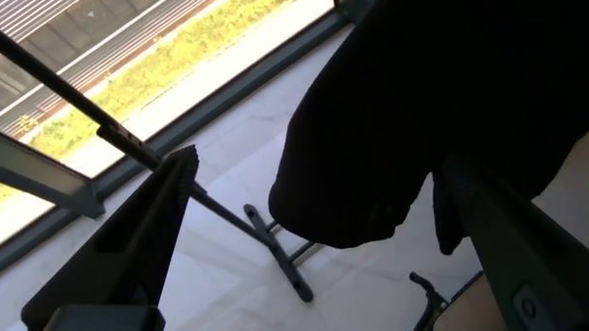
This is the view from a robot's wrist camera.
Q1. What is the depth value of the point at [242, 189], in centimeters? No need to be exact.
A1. 108 centimeters.

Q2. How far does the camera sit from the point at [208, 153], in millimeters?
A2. 1179 millimeters.

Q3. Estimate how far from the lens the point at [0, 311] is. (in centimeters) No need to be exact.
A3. 109 centimeters.

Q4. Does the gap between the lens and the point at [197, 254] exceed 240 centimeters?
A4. No.

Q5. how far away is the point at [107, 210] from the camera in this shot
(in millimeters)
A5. 1180 millimeters.

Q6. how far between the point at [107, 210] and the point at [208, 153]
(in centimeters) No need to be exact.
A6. 43 centimeters.

